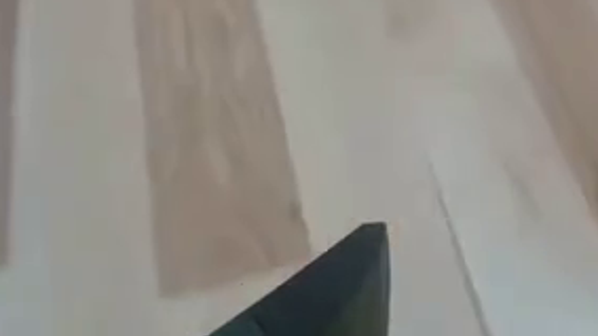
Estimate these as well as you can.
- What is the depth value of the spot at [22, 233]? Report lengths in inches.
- Roughly 9.3 in.
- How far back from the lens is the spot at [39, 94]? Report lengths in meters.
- Roughly 0.267 m.
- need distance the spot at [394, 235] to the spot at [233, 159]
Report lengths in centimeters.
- Roughly 6.1 cm.
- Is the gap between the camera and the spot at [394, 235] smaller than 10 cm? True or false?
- False.
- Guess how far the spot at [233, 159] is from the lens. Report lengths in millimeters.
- Roughly 238 mm.
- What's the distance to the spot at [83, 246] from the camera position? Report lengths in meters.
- Roughly 0.231 m.
